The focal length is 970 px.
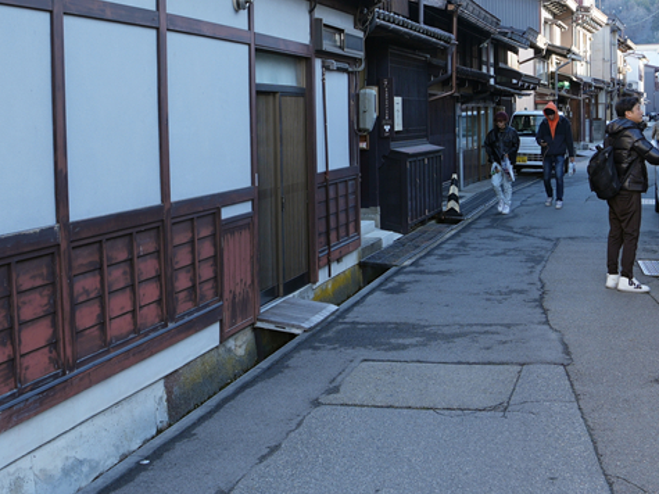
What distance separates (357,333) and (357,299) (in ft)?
6.80

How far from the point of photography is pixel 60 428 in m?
6.50

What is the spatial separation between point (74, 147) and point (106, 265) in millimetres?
975

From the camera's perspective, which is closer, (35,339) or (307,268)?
(35,339)

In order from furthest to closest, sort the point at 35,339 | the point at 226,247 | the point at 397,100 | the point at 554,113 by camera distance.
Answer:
the point at 554,113 > the point at 397,100 > the point at 226,247 > the point at 35,339

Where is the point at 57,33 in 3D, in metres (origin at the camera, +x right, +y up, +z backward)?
(-1.81, 1.42, -6.29)

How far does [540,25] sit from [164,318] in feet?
136

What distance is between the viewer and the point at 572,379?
8461mm

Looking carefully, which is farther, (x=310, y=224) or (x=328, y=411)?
(x=310, y=224)

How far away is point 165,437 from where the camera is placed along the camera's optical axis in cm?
748

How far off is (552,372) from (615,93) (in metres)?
73.1

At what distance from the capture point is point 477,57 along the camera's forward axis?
30971 millimetres

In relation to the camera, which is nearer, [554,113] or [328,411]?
[328,411]

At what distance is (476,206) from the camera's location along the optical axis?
77.9ft

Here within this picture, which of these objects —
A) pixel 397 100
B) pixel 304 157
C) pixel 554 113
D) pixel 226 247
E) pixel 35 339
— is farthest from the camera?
pixel 554 113

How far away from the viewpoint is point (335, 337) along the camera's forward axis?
1048 centimetres

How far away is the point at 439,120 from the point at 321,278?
11.4 m

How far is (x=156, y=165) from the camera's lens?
8022mm

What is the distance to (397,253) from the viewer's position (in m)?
16.3

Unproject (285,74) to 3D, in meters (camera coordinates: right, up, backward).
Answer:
(-0.54, 2.11, -11.76)

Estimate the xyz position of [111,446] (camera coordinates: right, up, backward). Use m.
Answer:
(-1.64, -1.50, -7.26)

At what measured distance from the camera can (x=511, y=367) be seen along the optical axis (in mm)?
8908

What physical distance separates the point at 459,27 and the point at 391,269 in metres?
12.7
